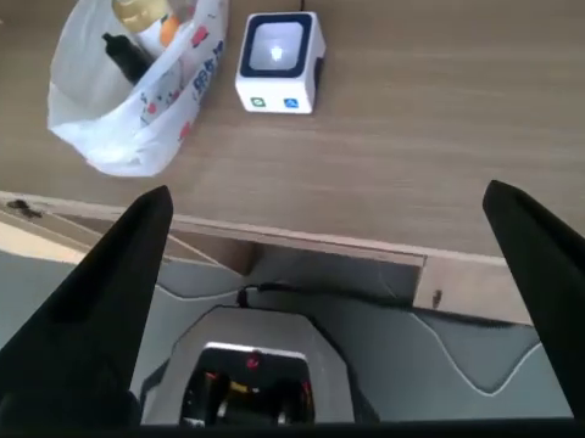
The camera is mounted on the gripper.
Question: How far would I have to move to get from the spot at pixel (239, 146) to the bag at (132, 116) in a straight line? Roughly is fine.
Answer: around 5 inches

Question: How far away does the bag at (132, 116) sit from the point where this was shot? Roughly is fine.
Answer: around 19 inches

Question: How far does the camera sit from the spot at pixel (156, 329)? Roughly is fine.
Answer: around 47 inches

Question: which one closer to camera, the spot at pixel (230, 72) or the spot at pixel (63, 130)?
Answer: the spot at pixel (63, 130)

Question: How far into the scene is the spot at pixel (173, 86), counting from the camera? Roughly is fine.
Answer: around 20 inches

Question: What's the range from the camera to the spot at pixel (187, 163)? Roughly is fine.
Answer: around 21 inches

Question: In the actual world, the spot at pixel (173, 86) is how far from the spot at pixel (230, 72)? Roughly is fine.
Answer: around 4 inches

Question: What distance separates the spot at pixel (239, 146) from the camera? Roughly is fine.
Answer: around 20 inches

